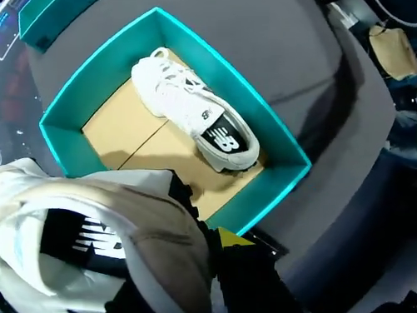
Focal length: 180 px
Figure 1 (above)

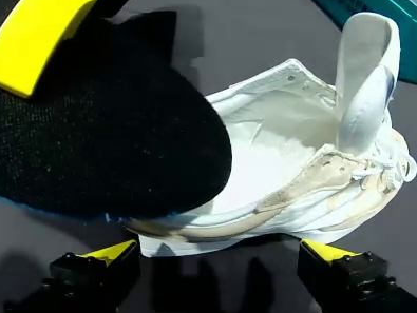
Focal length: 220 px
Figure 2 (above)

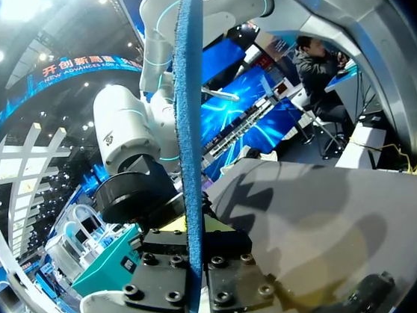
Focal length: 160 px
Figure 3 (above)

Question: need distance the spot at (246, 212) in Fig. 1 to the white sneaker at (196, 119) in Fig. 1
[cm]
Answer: distance from the spot at (246, 212) in Fig. 1 to the white sneaker at (196, 119) in Fig. 1 is roughly 16.2cm

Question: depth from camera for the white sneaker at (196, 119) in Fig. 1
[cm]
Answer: Along the camera's viewing axis, the white sneaker at (196, 119) in Fig. 1 is 25.6cm out.

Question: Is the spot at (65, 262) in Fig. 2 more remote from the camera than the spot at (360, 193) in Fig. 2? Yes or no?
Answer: No

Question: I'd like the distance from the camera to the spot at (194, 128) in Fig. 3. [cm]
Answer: The camera's distance to the spot at (194, 128) in Fig. 3 comes out to 5.7cm.

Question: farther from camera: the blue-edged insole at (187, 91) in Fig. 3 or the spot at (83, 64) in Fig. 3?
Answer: Of the two, the blue-edged insole at (187, 91) in Fig. 3 and the spot at (83, 64) in Fig. 3, the farther is the spot at (83, 64) in Fig. 3.

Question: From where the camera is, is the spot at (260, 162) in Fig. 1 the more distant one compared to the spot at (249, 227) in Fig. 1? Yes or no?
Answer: Yes

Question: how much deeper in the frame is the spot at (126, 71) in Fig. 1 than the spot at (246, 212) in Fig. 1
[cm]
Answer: The range offset of the spot at (126, 71) in Fig. 1 beyond the spot at (246, 212) in Fig. 1 is 5.5cm.

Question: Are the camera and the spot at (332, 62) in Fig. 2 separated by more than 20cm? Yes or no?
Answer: Yes

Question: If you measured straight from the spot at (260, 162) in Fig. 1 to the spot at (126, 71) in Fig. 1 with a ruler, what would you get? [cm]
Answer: The real-world distance between the spot at (260, 162) in Fig. 1 and the spot at (126, 71) in Fig. 1 is approximately 34.8cm.

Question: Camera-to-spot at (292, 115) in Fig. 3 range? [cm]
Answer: The distance between the lens and the spot at (292, 115) in Fig. 3 is 224.7cm.

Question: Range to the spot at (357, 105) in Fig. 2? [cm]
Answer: The distance from the camera to the spot at (357, 105) in Fig. 2 is 6.8cm.

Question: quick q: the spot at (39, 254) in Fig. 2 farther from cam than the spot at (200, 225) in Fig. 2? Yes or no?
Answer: Yes

